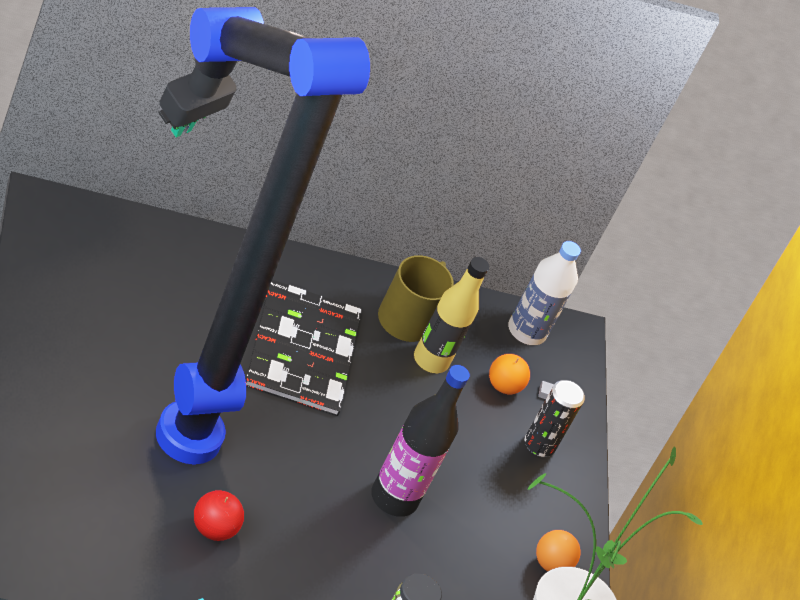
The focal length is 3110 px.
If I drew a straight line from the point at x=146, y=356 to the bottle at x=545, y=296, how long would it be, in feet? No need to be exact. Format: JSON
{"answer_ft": 2}
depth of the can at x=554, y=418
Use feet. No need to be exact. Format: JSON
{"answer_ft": 16}
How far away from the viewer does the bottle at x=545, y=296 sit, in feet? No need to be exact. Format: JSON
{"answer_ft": 16}
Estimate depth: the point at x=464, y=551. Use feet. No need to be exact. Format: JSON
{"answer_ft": 15}
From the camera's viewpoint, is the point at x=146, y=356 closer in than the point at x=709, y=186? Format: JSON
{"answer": true}
